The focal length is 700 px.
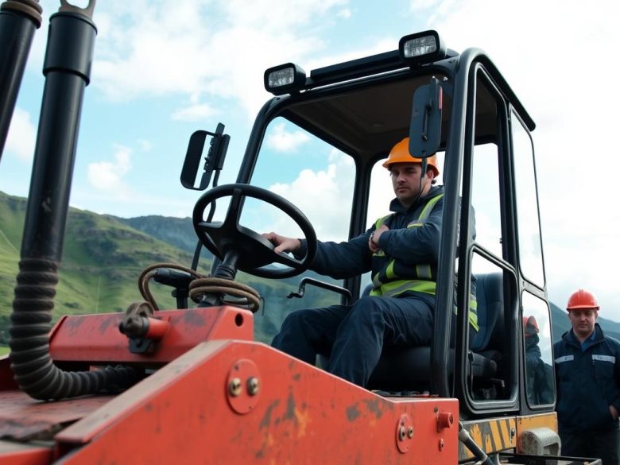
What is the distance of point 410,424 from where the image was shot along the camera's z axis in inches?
76.8

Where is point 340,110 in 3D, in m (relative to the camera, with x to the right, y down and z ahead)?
(0.16, -0.63, 3.57)

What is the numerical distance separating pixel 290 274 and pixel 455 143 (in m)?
0.77

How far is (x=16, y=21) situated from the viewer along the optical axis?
1419mm

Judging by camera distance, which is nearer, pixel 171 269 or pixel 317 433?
pixel 317 433

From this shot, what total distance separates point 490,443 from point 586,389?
3.27 metres

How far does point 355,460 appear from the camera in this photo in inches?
66.6

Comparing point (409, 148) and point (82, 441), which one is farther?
point (409, 148)

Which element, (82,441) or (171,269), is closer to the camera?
(82,441)

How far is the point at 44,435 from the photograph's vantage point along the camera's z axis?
1.22 metres

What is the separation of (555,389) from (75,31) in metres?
2.97

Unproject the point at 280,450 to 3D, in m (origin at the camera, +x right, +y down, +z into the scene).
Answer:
(-0.06, 0.46, 1.47)

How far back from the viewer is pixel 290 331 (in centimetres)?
286

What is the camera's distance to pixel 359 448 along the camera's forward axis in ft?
5.59

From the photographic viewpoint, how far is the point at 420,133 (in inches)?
87.2

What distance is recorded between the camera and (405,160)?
10.3 feet

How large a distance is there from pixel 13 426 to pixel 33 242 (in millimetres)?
361

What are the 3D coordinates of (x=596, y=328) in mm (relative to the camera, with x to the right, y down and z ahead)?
(2369, 795, 5731)

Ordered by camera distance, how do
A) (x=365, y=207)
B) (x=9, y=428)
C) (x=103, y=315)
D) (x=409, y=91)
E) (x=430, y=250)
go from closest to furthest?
(x=9, y=428), (x=103, y=315), (x=430, y=250), (x=409, y=91), (x=365, y=207)

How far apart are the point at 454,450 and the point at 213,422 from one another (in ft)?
3.68

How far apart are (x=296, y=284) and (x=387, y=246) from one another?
1.01 m

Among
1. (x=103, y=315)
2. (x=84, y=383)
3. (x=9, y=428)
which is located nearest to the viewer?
(x=9, y=428)

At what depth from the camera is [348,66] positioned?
3.06 m
